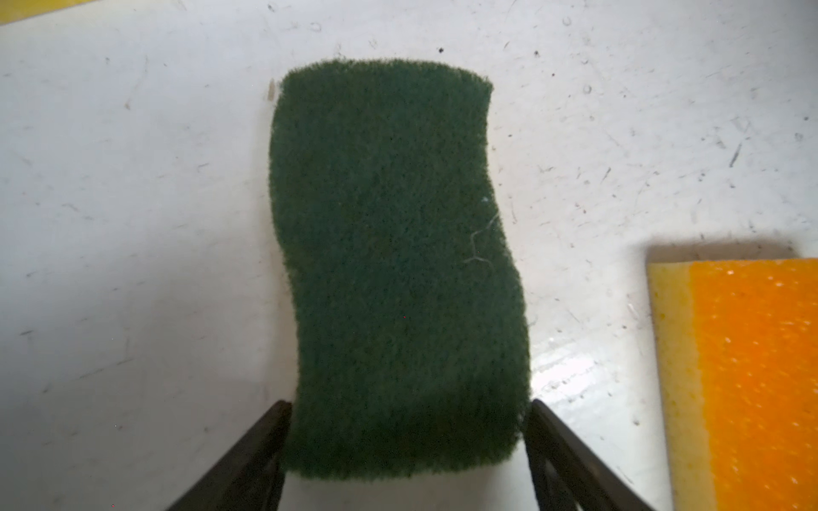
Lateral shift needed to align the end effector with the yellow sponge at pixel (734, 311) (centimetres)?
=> 10.4 right
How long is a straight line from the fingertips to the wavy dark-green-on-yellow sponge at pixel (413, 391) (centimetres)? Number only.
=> 2.1
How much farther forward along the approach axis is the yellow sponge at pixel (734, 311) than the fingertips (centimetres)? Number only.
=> 1.0
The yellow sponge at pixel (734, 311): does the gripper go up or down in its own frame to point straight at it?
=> up
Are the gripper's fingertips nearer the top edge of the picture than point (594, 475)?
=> yes
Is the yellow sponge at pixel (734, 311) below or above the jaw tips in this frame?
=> above
